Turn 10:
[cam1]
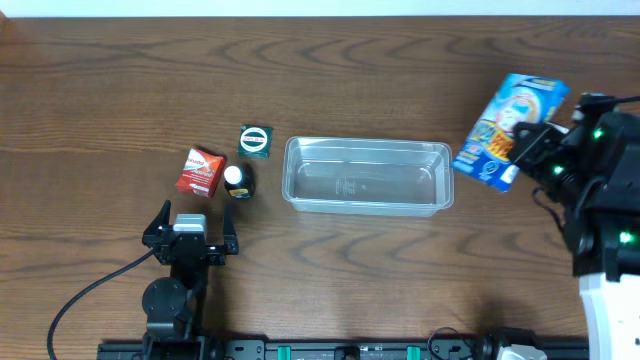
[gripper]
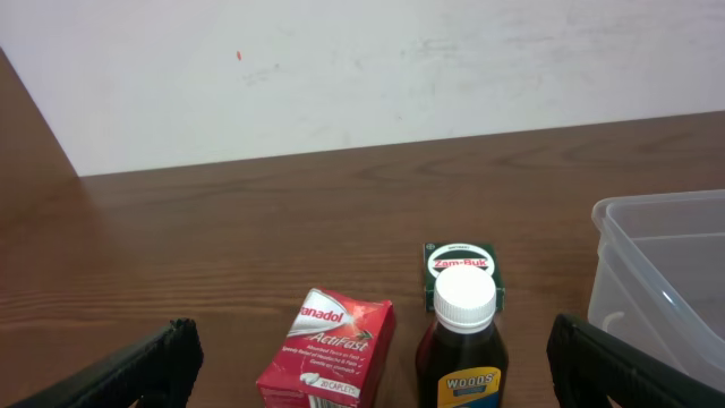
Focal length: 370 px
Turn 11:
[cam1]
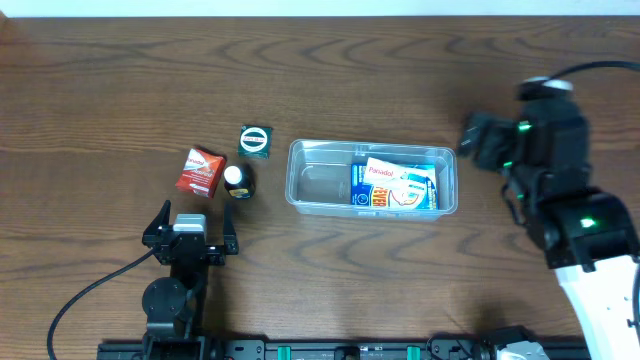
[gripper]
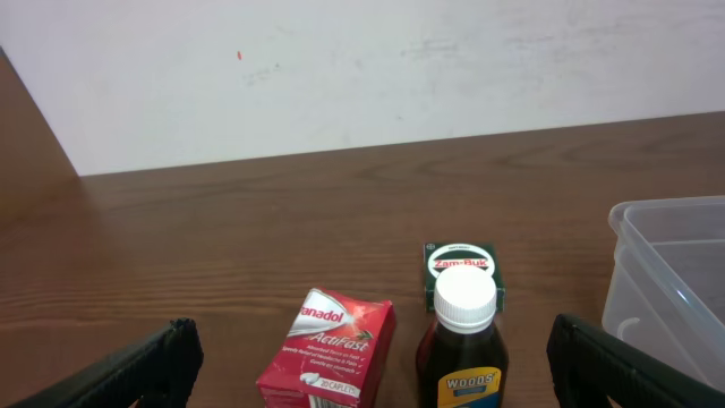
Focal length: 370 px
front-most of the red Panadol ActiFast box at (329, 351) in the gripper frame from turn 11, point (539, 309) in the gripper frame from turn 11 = red Panadol ActiFast box at (329, 351) in the gripper frame from turn 11
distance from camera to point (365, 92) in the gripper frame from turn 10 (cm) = 57
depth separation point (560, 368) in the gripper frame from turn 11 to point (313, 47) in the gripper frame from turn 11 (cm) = 45
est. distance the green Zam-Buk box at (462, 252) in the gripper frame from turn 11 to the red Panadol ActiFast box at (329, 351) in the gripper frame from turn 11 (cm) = 15
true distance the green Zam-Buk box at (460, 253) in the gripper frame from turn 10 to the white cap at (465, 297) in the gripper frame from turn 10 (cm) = 16
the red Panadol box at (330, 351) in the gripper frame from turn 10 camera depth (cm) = 25
